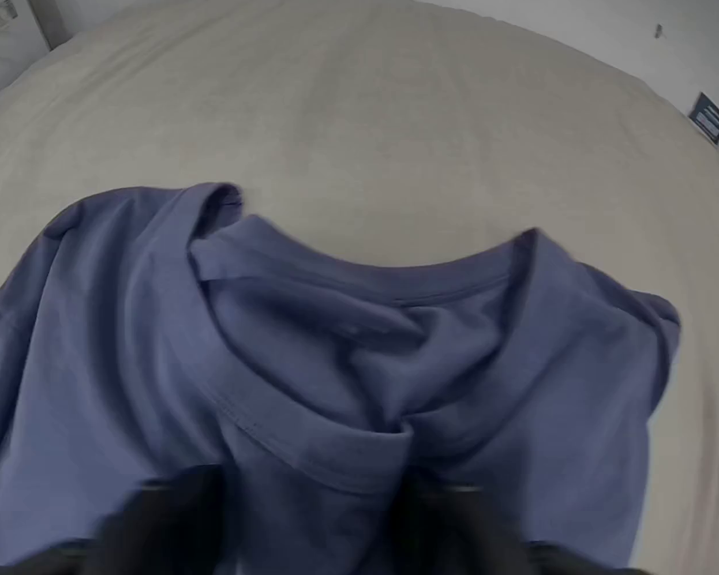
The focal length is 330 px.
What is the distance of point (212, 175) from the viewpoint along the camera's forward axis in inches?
5.97

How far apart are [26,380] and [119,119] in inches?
7.81

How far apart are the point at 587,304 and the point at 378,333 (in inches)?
4.71

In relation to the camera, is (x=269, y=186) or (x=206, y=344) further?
(x=269, y=186)

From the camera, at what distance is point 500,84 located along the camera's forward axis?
25.0cm

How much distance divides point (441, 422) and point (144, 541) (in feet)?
0.378

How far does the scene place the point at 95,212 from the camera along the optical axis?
0.563 ft

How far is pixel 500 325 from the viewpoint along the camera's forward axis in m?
0.153

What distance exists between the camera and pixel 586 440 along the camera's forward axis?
0.125 meters

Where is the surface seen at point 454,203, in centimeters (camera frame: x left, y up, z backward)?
(-4.7, 4.1, -15.4)

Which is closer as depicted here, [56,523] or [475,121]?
[56,523]

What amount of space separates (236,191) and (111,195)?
0.390 ft

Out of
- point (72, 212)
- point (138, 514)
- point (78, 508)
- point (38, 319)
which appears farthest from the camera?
point (72, 212)

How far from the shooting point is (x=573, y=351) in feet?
0.484

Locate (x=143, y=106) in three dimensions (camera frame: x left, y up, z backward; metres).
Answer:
(0.159, 0.149, -0.193)

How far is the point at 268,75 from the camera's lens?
0.215 meters

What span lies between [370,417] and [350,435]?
0.014 m

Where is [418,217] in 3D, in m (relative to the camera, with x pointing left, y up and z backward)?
(-0.027, 0.032, -0.147)

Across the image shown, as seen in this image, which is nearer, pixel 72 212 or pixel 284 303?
pixel 284 303

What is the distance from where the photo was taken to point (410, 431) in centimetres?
12.1

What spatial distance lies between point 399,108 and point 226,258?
0.481 feet

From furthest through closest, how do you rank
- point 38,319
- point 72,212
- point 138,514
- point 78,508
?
point 72,212
point 38,319
point 78,508
point 138,514

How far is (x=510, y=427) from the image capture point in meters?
0.128
